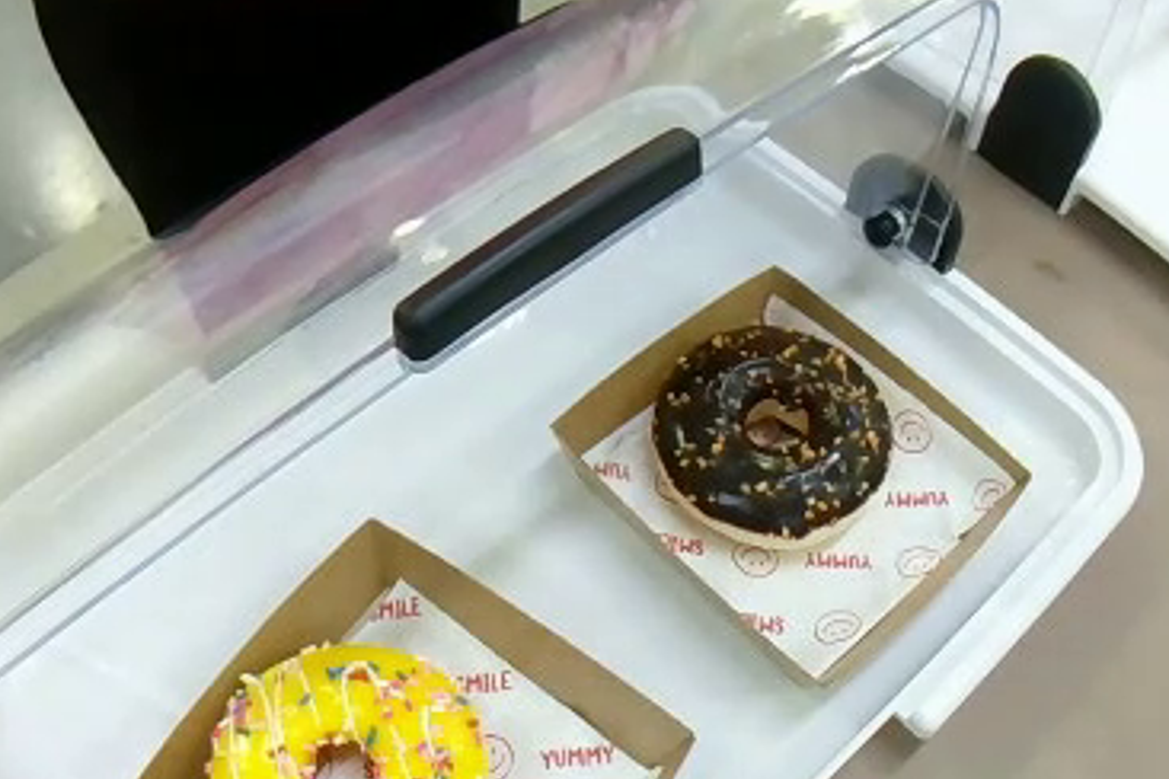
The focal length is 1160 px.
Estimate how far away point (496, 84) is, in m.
0.315
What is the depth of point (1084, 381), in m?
0.457
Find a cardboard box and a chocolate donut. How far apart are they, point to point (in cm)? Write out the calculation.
Cardboard box: at (375, 557), depth ≈ 41.2 cm
Chocolate donut: at (768, 423), depth ≈ 43.8 cm
Difference in the image plane ≈ 15.5 cm
Depth difference = 43.8 − 41.2 = 2.6 cm
Total distance = √(difference in the image plane² + depth difference²) = √(15.5² + 2.6²) = 15.7 cm
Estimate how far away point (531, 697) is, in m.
0.409
